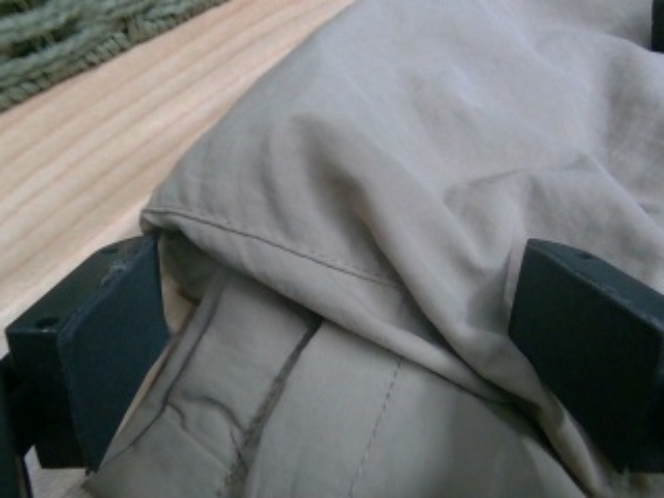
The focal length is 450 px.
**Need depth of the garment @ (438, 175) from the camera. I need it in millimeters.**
117 mm

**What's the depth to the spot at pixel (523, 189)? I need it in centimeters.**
11.7 cm

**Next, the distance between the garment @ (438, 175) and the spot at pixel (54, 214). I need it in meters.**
0.096 m

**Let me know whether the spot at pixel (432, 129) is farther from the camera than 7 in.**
No

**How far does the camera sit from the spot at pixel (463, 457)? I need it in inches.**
3.5 in

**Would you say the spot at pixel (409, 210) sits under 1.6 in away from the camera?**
No

